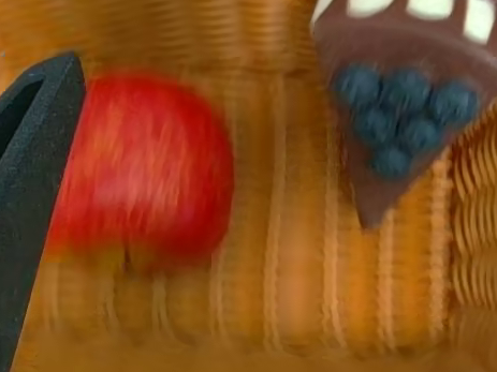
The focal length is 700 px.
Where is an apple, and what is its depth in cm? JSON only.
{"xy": [146, 168], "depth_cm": 23.1}
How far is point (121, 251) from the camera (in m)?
0.243
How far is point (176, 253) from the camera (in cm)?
24.8
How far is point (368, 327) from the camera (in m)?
0.290
